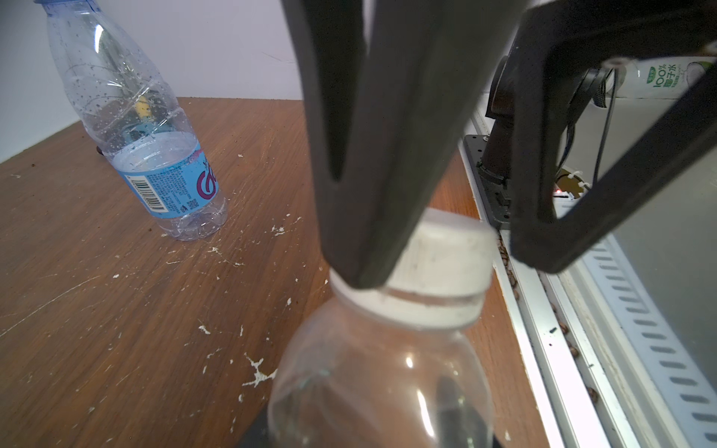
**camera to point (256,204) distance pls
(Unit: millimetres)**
~318 mm

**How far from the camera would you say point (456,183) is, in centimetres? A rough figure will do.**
~34 cm

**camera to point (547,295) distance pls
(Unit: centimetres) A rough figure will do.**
~24 cm

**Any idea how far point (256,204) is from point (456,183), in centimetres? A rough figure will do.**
~26 cm

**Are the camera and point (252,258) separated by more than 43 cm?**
Nope

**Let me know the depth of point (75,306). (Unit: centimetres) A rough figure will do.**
~23 cm

